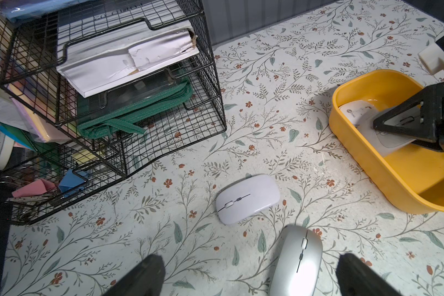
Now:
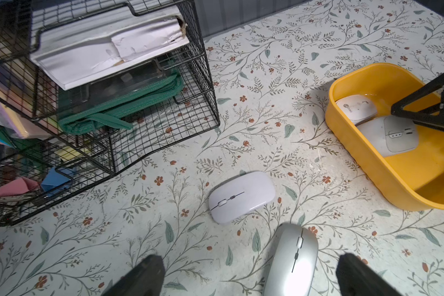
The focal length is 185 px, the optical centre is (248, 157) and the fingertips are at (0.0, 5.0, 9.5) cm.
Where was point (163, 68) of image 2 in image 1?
[174, 77]
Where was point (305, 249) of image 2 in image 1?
[309, 250]
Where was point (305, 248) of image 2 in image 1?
[310, 249]
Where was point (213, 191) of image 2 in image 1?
[220, 193]
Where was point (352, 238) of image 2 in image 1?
[356, 240]
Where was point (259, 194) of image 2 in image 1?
[264, 196]
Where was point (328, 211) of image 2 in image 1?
[332, 213]
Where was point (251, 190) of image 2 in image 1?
[256, 192]
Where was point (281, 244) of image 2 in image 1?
[286, 245]
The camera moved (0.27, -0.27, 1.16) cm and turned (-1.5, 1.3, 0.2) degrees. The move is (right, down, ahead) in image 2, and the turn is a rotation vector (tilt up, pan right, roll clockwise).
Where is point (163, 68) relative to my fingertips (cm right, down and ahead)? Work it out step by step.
Same point in image 1: (174, 77)
Lens distortion: small
Corrected for the turn = (174, 77) rotated by (1.5, -1.3, -0.2) degrees = (168, 71)
Parallax in x = 168 − 163 = 5 px, too small to triangulate
Estimated depth ≈ 24.5 cm
Right of the camera ≈ -11.3 cm
Down from the camera ≈ -11.0 cm
From the fingertips = (right, down, depth) − fingertips = (-11.3, -11.0, 24.5) − (0.0, 5.0, 9.5) = (-11.3, -16.0, 15.0) cm
Between the fingers? no
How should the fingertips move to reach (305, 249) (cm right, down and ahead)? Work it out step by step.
Same point in image 1: (309, 250)
Lens distortion: small
Corrected for the turn = (309, 250) rotated by (1.5, -1.3, -0.2) degrees = (304, 243)
Parallax in y = 243 − 249 = -6 px, too small to triangulate
Estimated depth ≈ 25.8 cm
Right of the camera ≈ 8.0 cm
Down from the camera ≈ 12.0 cm
From the fingertips = (right, down, depth) − fingertips = (8.0, 12.0, 25.8) − (0.0, 5.0, 9.5) = (8.0, 7.0, 16.3) cm
Between the fingers? no
